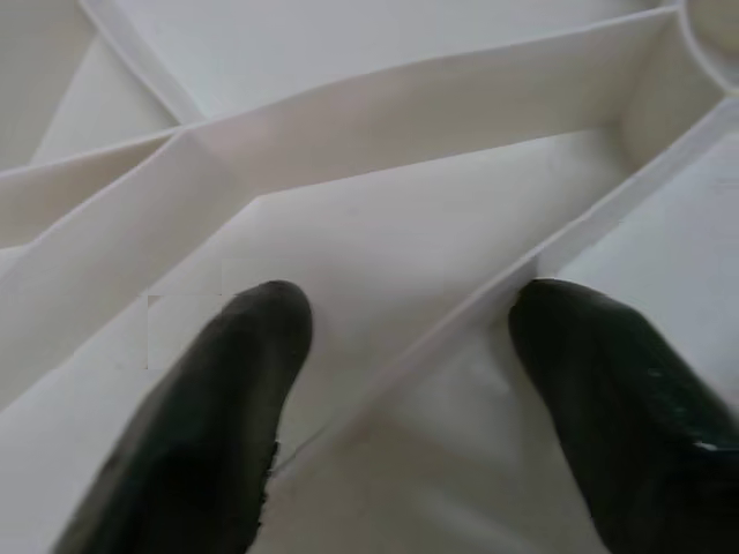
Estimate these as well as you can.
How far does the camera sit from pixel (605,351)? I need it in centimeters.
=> 6.8 centimeters.
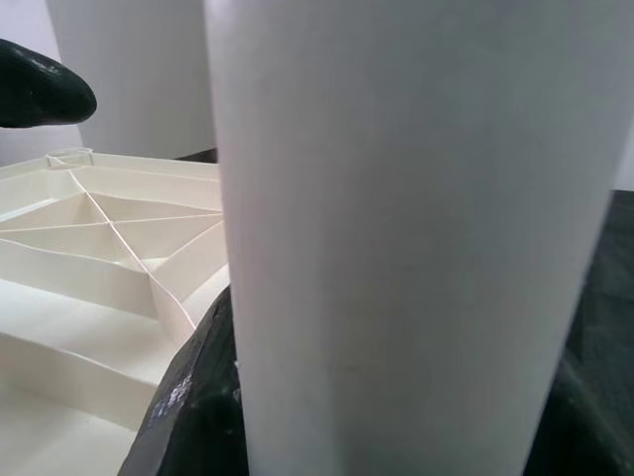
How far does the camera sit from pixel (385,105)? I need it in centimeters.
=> 4.3 centimeters.
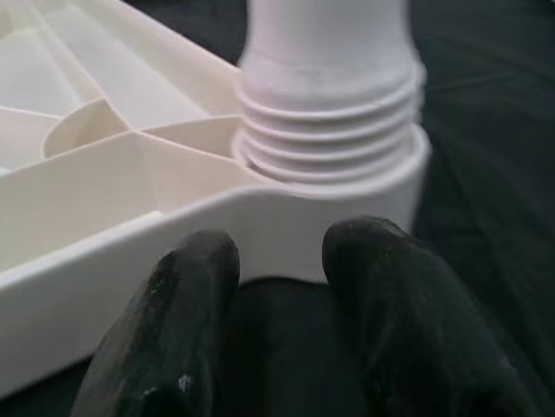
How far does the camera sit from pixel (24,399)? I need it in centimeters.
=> 11.1 centimeters.
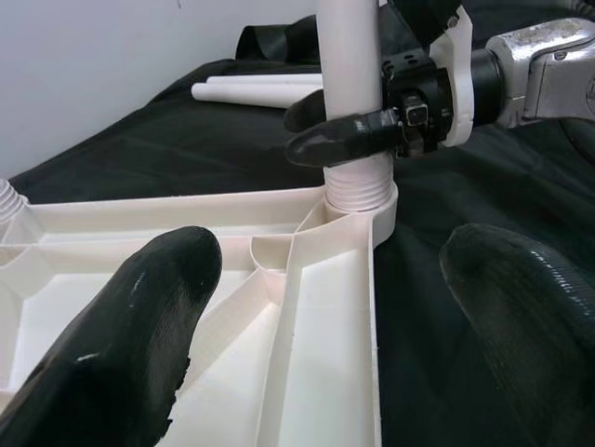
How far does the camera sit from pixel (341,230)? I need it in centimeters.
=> 24.9 centimeters.
